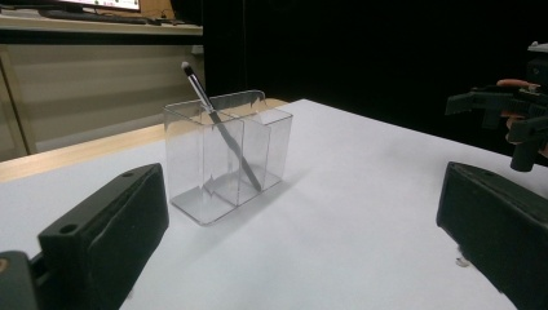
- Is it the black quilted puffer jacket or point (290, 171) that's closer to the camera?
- Can't see any black quilted puffer jacket.
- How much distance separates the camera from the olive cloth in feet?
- Not in this picture.
